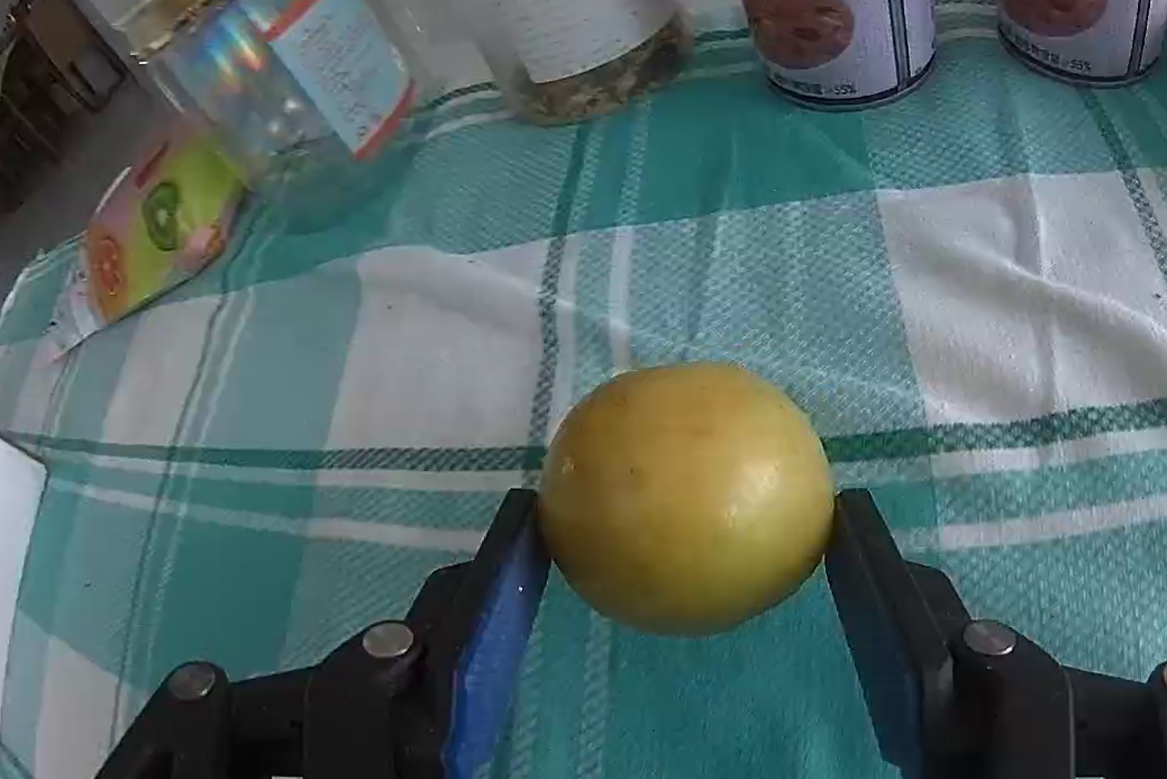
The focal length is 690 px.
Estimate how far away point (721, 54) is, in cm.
24.0
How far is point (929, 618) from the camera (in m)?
0.077
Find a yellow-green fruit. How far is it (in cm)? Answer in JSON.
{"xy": [683, 481], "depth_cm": 9.2}
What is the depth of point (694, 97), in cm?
23.1
